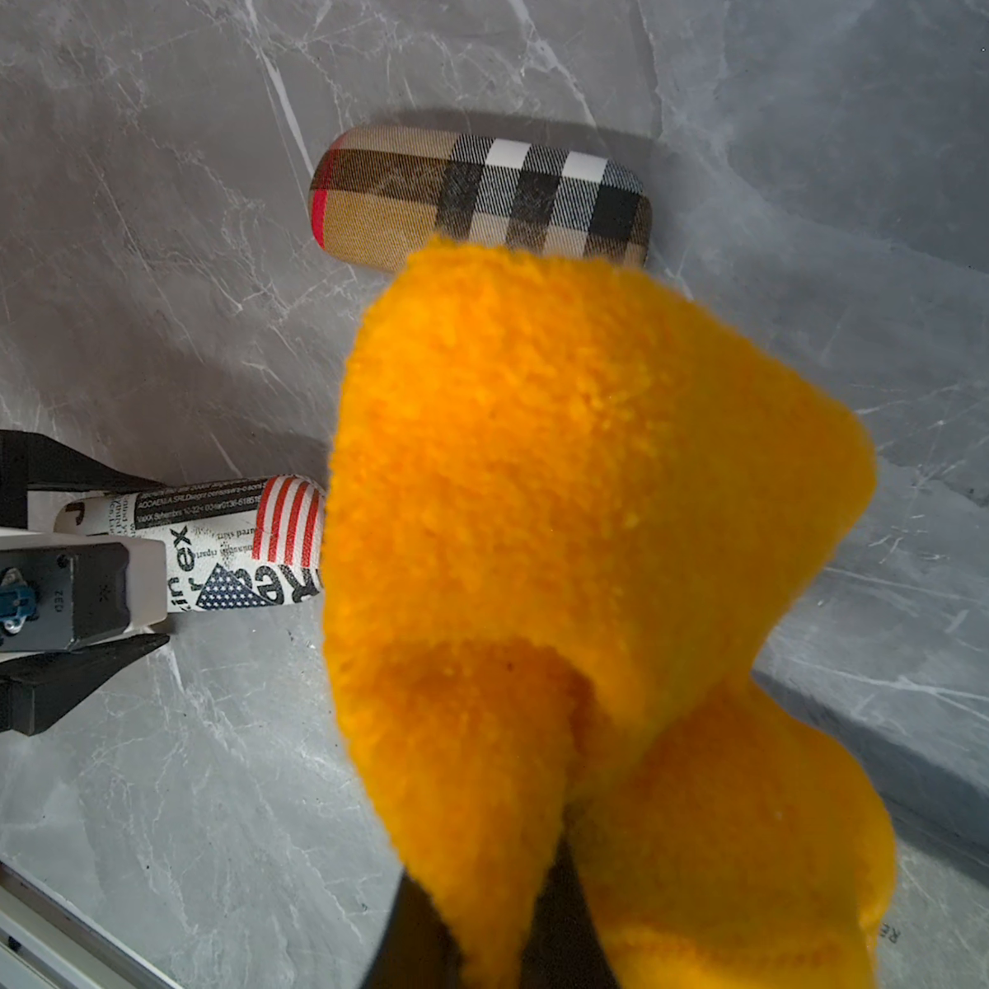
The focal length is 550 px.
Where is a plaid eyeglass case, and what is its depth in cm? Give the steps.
Position in the image: (404, 183)
Opposite edges: (311, 198), (647, 198)
Size in the image = 647 - 311 = 336 px
True size ≈ 15.4 cm
Depth = focal length · true size / size in the image = 550 · 15.4 / 336 = 25.2 cm
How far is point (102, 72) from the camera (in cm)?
33.6
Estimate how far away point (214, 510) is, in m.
0.27
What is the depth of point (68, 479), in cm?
26.3
